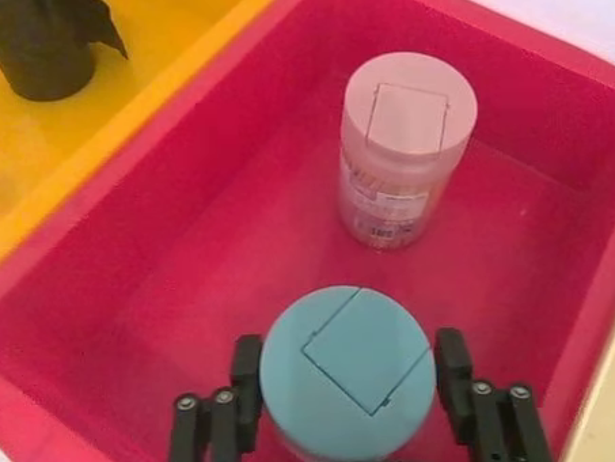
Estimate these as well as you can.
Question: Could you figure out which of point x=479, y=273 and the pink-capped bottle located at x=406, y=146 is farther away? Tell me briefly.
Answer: Point x=479, y=273 is deeper.

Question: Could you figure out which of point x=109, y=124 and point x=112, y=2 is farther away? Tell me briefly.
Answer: Point x=112, y=2 is deeper.

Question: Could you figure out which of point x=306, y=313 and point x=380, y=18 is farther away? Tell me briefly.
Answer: Point x=380, y=18 is deeper.

